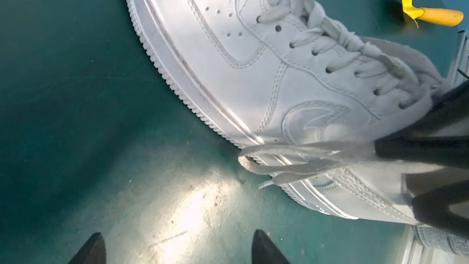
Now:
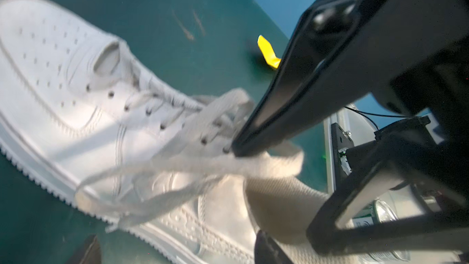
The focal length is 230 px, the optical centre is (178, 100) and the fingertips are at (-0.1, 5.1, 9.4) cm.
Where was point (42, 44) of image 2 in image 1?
out of view
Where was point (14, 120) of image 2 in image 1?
[181, 47]
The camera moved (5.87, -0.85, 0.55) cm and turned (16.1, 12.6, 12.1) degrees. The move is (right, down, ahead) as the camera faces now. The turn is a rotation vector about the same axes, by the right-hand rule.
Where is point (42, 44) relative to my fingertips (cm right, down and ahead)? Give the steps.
Same point in image 1: out of view, so can't triangulate
Depth ≈ 15.7 cm
Right of the camera ≈ -9.3 cm
Down from the camera ≈ -3.6 cm
From the fingertips = (right, down, depth) - fingertips = (-9.3, -3.6, 15.7) - (-0.1, 5.1, 9.4) = (-9.2, -8.7, 6.3) cm
Is that point where the fingertips would close? no
